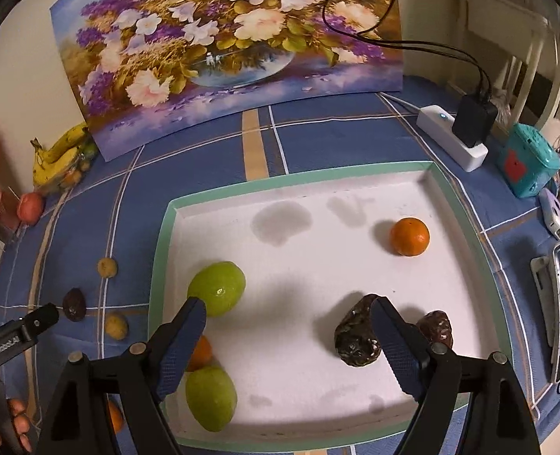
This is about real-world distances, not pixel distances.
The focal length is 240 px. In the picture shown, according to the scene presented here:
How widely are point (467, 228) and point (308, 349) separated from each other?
0.590ft

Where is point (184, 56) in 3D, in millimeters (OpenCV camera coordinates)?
(-148, -264, 275)

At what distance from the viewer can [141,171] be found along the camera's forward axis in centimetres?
31.7

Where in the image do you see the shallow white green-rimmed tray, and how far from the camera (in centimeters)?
(163, 237), 21.3 centimeters

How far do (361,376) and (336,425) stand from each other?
0.147 ft

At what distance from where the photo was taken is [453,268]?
0.177m

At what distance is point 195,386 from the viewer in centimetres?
12.9

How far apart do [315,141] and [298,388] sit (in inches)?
10.62

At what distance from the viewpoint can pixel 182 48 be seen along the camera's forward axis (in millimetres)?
265

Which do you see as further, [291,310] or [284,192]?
[284,192]

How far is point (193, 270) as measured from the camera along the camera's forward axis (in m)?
0.215

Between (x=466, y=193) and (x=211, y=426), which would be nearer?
(x=211, y=426)

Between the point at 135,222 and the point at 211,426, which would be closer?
the point at 211,426

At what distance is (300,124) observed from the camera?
311 millimetres

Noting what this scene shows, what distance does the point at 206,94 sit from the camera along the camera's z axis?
328 mm

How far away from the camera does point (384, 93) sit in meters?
0.347

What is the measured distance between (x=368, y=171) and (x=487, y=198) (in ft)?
0.552

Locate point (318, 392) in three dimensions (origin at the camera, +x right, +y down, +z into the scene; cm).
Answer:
(2.8, 12.3, 14.5)
